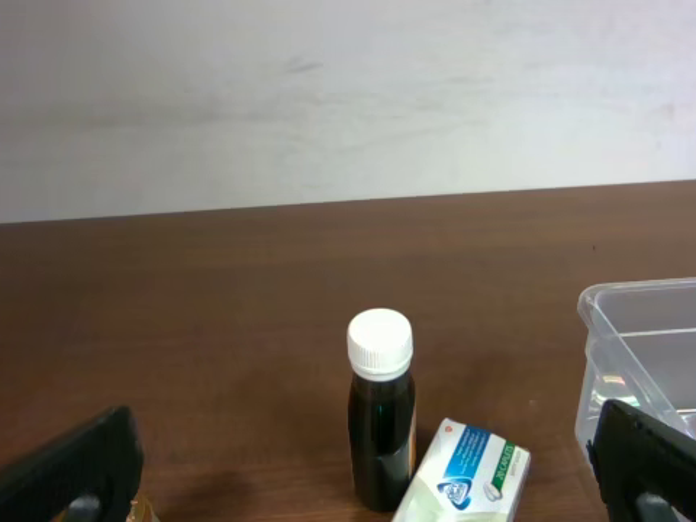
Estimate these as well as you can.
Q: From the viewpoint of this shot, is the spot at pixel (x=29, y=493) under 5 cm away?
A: No.
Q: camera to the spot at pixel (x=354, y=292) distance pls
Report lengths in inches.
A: 17.5 in.
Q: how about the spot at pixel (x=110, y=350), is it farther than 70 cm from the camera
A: No.
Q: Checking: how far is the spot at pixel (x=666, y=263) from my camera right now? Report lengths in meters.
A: 0.445 m.
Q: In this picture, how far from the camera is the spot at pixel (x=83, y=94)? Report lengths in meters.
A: 0.574 m.
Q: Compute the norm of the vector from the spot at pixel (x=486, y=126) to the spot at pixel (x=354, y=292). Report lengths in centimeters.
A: 30.1 cm.
